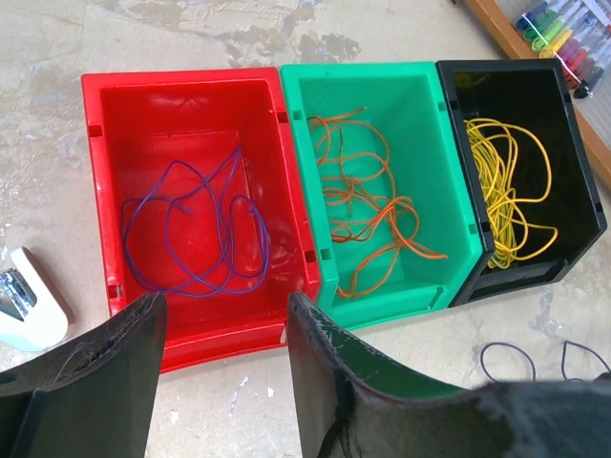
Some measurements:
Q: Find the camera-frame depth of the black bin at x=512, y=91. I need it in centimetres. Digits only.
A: 34.8
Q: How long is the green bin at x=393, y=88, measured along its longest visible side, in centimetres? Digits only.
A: 18.3
